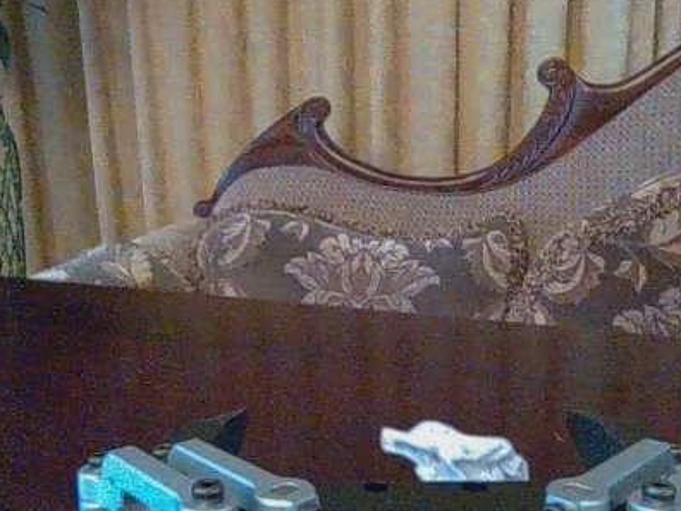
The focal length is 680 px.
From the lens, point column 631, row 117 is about 1381 mm away.
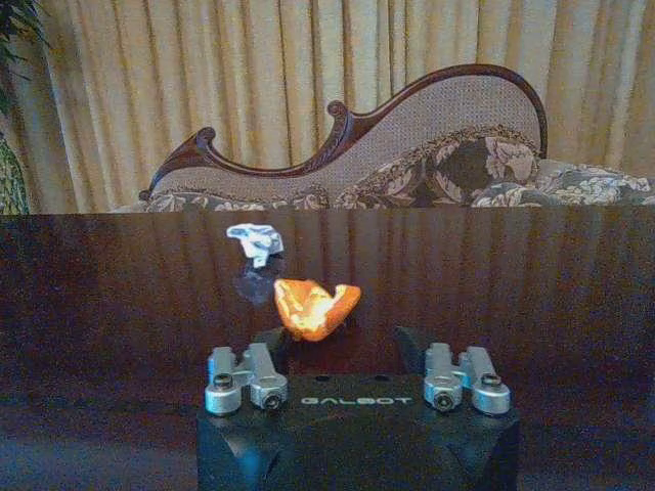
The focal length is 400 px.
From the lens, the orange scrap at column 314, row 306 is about 235 mm away.
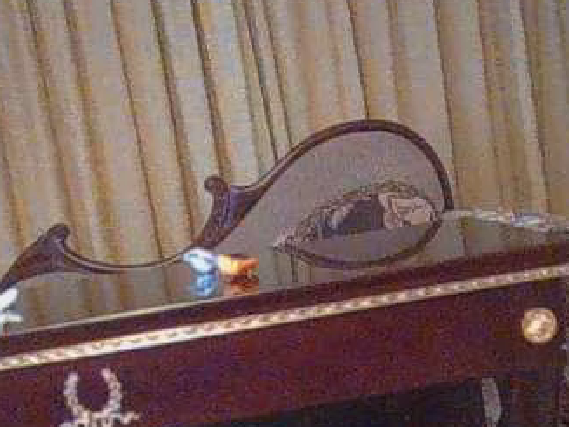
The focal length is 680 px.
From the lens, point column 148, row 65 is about 2885 mm away.
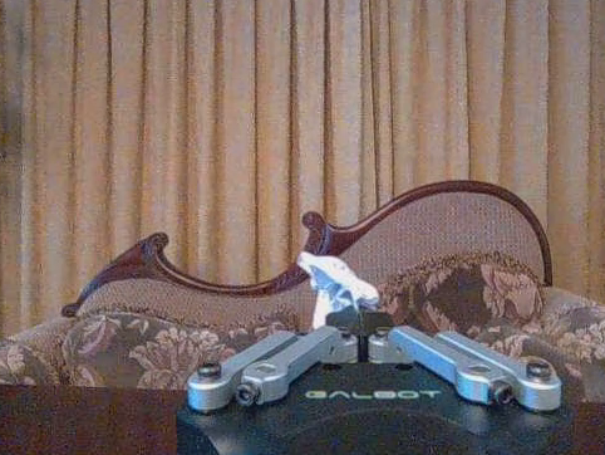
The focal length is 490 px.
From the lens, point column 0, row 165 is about 2405 mm away.
